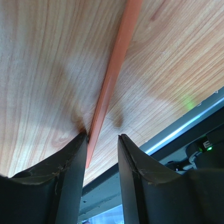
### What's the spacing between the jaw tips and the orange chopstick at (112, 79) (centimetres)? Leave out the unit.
6.0

